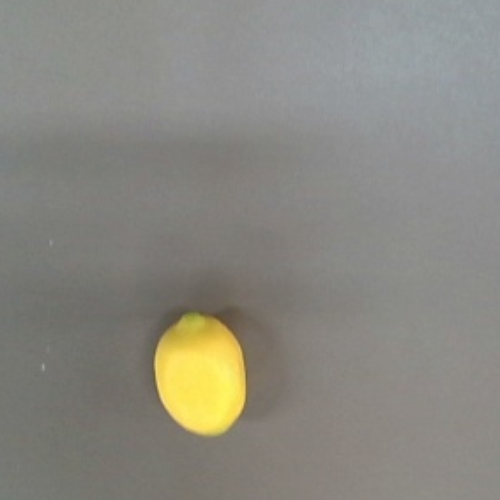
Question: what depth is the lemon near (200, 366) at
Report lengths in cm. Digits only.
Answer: 46.2

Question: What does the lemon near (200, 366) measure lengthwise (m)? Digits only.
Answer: 0.084

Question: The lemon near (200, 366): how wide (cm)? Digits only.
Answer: 6.0

